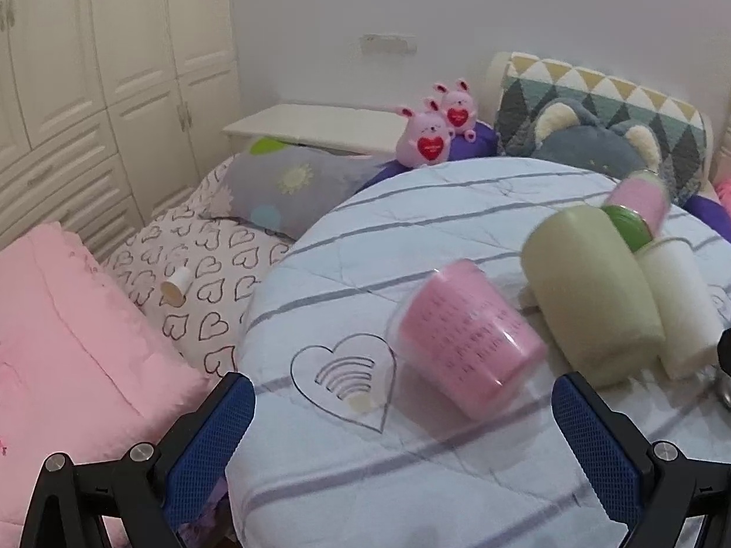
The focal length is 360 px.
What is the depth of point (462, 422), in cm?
18.0
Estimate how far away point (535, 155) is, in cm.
85.5
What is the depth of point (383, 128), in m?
1.19
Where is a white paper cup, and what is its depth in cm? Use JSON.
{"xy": [689, 315], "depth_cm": 17.7}
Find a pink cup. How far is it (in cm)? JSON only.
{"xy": [459, 331], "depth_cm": 16.8}
